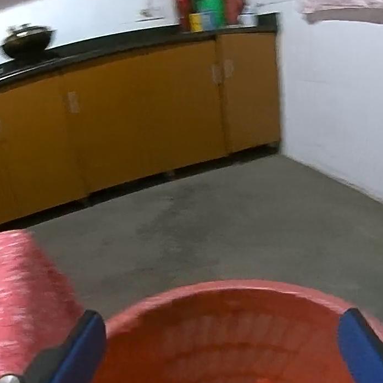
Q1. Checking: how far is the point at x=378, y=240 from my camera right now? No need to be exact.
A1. Depth: 1.10m.

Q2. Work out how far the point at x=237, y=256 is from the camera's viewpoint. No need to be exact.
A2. Roughly 1.16m from the viewpoint.

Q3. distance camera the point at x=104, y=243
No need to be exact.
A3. Roughly 1.37m from the viewpoint.

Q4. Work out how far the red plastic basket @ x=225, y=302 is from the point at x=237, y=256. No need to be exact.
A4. Roughly 0.87m.

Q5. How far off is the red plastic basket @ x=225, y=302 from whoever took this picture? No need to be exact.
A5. Around 0.30m.

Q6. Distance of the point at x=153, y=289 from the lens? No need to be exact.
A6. Around 1.07m.

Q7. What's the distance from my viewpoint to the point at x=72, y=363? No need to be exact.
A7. About 0.08m.

